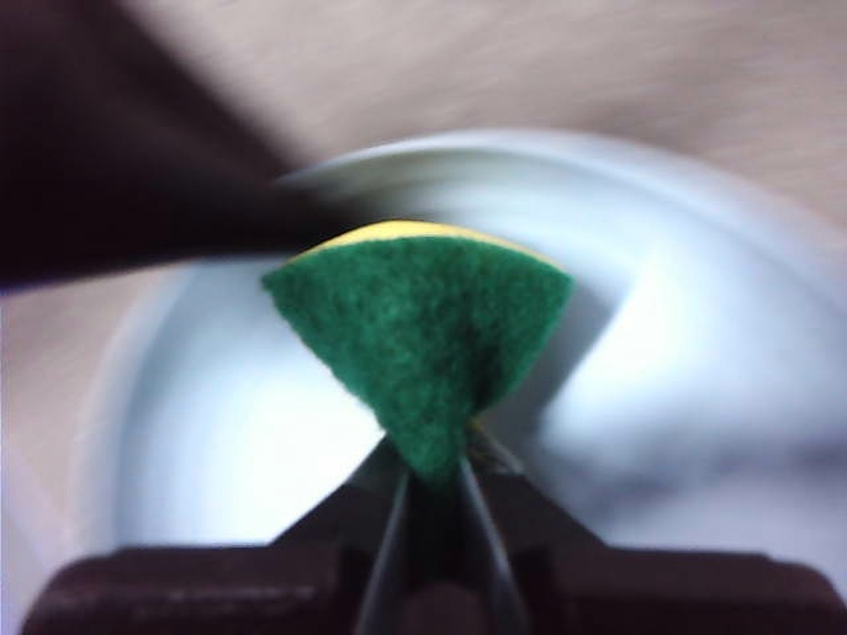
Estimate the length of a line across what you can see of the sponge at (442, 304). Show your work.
Actual size: about 4.9 cm
Edge pixels: (347, 386), (513, 245)
Size in pixels = sqrt((513 - 347)^2 + (386 - 245)^2) = 218 px
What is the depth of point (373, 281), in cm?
12.2
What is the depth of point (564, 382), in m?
0.236
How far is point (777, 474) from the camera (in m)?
0.209
